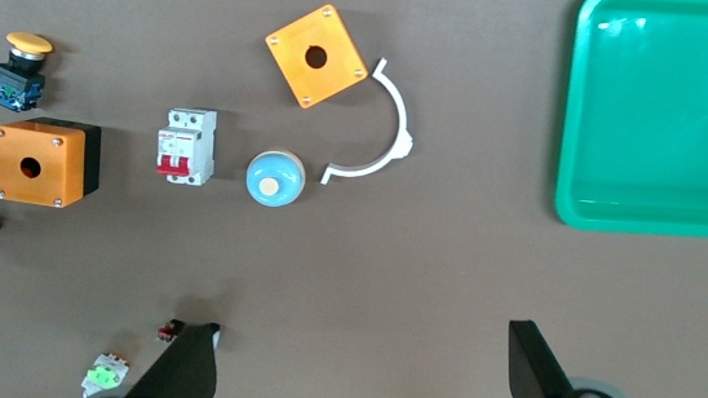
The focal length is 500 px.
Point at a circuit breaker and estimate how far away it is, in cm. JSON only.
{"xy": [186, 141], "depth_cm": 49.7}
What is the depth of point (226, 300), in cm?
60.5
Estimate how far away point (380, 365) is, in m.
0.623
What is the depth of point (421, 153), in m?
0.565
